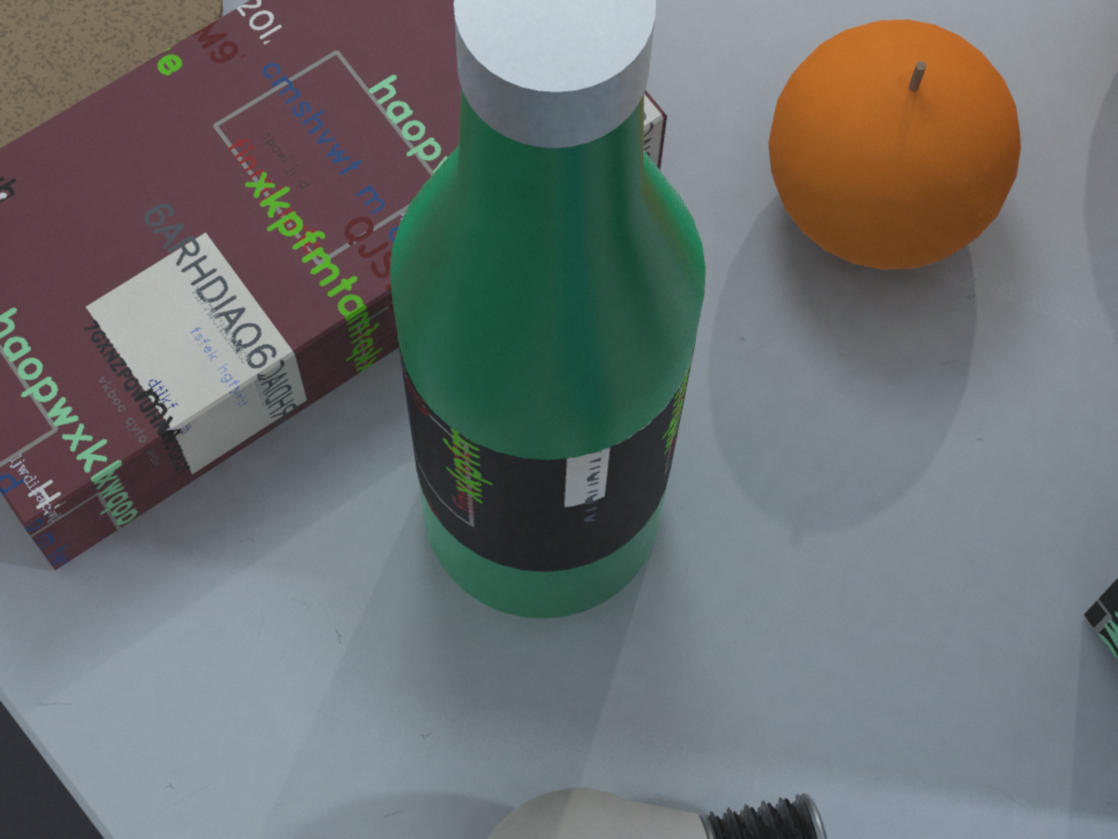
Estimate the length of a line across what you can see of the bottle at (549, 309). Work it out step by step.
Actual size ~ 5.7 cm
Opposite edges: (394, 309), (701, 309)
Size in pixels = 701 - 394 = 307 px
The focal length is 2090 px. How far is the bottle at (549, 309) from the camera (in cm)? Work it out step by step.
Distance from the camera = focal length * actual size / size in pixels = 2090 * 5.7 / 307 = 38.8 cm
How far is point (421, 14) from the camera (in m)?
0.534
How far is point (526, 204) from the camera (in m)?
0.338
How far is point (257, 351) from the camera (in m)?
0.500
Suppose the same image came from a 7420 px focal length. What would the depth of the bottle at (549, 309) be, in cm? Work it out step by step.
Distance from the camera = focal length * actual size / size in pixels = 7420 * 5.7 / 307 = 137.8 cm
